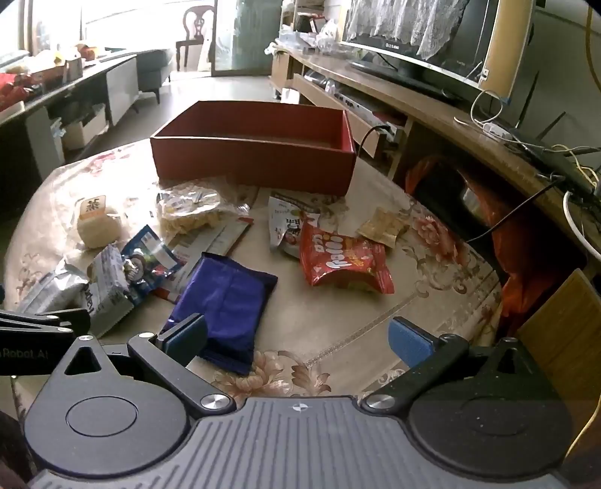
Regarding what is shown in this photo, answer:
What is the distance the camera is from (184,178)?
36.9 cm

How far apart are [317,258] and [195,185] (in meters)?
0.169

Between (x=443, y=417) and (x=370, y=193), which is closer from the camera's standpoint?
(x=443, y=417)

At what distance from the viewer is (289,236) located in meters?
0.293

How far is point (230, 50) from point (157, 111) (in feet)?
4.526

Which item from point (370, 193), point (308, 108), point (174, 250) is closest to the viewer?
point (174, 250)

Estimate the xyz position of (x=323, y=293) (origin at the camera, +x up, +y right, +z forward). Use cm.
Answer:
(-3.7, 2.3, 27.0)

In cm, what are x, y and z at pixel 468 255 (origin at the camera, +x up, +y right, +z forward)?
(0.0, 22.8, 33.2)

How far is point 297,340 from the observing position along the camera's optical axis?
23.4 centimetres

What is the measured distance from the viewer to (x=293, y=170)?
35.4cm

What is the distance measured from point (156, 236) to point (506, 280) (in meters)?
0.489

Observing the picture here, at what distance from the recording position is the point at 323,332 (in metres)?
0.242

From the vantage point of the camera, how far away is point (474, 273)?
0.312 metres

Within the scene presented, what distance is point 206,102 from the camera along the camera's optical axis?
0.442 m

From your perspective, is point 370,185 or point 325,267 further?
point 370,185

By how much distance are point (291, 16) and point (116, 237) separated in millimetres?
2116

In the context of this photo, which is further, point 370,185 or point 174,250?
point 370,185

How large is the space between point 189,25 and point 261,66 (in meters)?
1.389

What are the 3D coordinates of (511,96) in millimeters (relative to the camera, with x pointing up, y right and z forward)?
(339, 450, 398)

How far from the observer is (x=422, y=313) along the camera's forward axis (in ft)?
0.872

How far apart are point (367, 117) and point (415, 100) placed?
4.98 inches

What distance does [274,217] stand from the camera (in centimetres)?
31.0

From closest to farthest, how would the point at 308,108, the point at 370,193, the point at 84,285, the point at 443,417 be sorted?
the point at 443,417 < the point at 84,285 < the point at 370,193 < the point at 308,108
